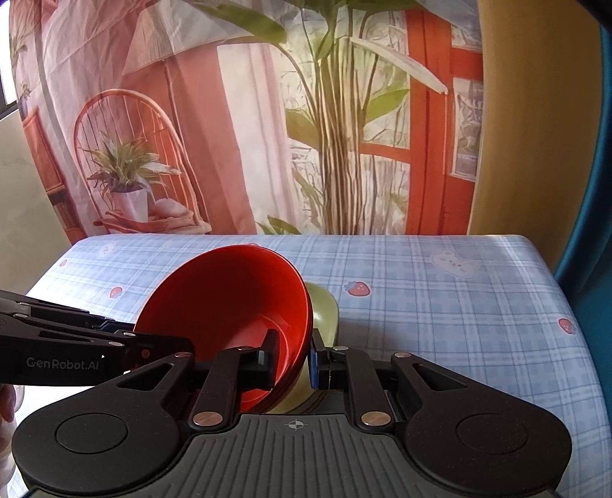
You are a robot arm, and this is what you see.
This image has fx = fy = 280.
Of the surface at (520, 391) and the surface at (345, 237), the more distant from the viewpoint is the surface at (345, 237).
Measured from the camera, the closer of the surface at (100, 119) and the surface at (346, 316) is the surface at (346, 316).
Relative to the camera, the surface at (326, 143) sits at a depth of 411 millimeters.
The distance from the camera to the surface at (108, 236) is 567 millimeters.
From the viewpoint of this photo, the surface at (359, 264) is 363 millimeters away.
Going straight from the surface at (108, 236) to the surface at (359, 264) covers 563 millimeters.
